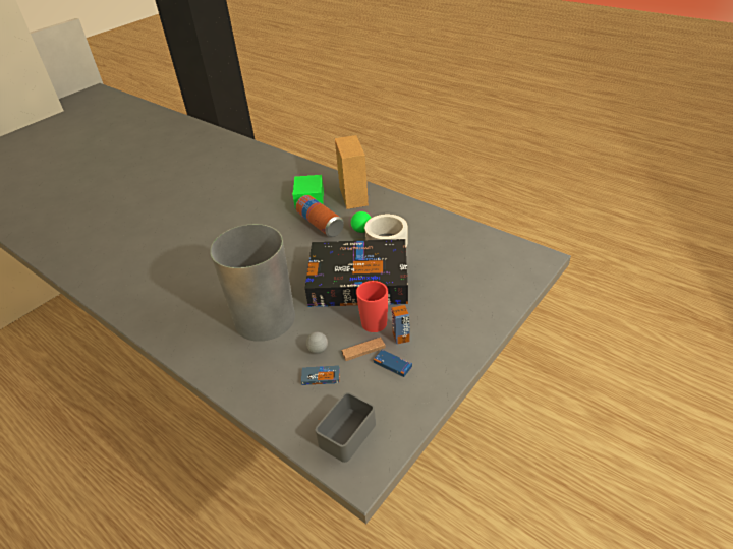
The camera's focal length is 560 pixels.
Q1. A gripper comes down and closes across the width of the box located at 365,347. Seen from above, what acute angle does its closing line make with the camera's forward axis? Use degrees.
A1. 22°

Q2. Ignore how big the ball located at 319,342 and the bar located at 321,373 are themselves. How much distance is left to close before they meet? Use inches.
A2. 1.2 in

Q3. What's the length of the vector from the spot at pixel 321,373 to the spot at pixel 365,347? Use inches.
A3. 3.9 in

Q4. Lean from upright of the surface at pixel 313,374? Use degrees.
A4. 90°

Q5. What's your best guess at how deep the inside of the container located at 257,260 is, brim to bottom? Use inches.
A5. 7.3 in

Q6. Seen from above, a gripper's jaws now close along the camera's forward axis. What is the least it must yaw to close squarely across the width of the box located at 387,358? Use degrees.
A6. 34°

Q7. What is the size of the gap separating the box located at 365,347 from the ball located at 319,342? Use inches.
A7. 1.1 in

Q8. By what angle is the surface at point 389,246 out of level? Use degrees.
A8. 0°

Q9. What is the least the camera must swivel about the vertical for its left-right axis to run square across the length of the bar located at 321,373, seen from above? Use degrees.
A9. 88°

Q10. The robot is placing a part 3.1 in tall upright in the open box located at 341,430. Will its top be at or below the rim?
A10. No

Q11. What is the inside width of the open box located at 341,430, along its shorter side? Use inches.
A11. 2.1 in

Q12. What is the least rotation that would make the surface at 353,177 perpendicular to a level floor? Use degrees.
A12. 0°

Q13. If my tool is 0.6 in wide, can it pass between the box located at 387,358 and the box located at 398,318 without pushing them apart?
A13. Yes

